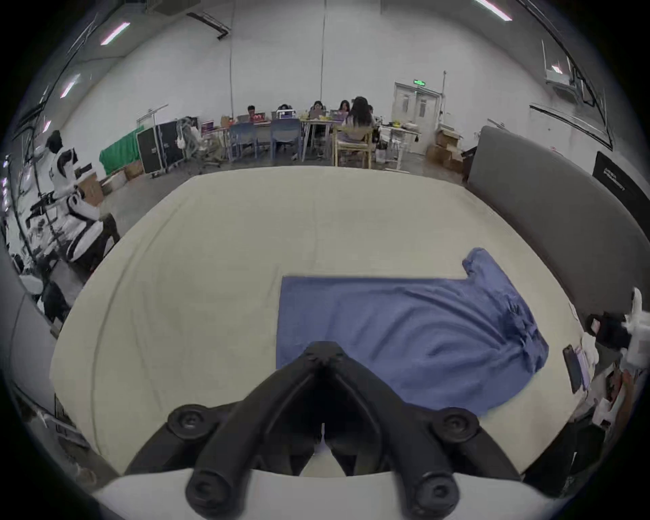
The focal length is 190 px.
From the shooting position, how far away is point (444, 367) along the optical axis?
0.27m

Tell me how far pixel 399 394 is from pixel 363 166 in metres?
3.41

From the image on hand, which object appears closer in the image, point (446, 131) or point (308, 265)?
point (308, 265)

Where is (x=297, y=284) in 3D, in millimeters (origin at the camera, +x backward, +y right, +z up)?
(-415, -60, -51)

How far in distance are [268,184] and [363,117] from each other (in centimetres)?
208.1

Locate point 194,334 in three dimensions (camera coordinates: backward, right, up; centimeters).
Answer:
(-30.5, -25.8, -14.6)

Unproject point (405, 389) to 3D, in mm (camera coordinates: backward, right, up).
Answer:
(-251, 130, -208)

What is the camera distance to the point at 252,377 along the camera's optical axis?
26.5 cm

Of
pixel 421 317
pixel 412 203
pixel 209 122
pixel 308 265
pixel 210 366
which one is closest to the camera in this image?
pixel 210 366

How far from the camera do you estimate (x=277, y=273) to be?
441 millimetres

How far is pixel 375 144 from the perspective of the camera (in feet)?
11.55

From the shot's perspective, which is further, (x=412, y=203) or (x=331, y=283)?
(x=412, y=203)

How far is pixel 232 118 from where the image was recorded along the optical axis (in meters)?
3.08

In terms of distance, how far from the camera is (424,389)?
246 millimetres

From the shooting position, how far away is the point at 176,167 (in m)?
3.78

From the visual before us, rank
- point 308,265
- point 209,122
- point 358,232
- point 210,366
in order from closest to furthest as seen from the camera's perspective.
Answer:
1. point 210,366
2. point 308,265
3. point 358,232
4. point 209,122

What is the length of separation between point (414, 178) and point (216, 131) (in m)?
3.85

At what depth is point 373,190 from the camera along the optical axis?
0.86 m

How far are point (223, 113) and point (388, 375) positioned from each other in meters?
6.74

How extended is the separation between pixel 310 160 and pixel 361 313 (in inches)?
137.21

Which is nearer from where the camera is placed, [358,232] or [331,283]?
[331,283]

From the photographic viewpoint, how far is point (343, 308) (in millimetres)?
372
